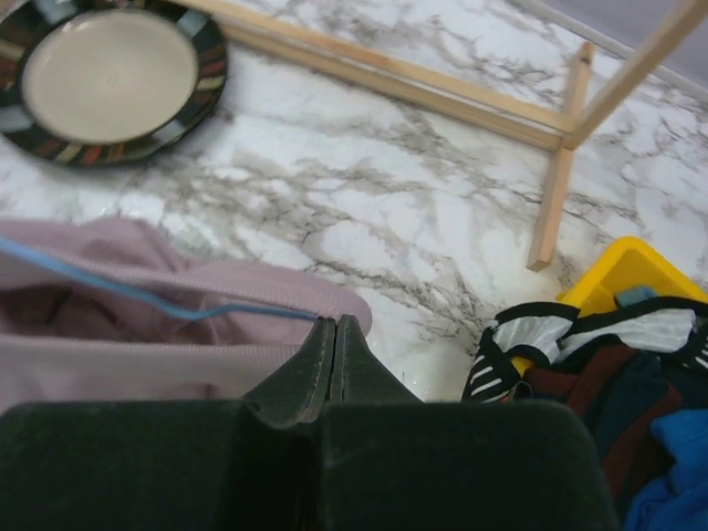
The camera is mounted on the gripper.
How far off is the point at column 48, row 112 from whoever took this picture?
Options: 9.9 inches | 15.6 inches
15.6 inches

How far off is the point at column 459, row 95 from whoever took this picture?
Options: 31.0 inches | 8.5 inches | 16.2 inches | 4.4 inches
16.2 inches

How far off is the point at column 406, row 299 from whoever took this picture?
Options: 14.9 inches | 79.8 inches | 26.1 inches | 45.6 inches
14.9 inches

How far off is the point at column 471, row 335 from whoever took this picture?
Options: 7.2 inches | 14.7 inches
14.7 inches

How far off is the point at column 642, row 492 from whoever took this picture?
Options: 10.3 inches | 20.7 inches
10.3 inches

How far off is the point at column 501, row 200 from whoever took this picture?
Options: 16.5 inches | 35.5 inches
16.5 inches

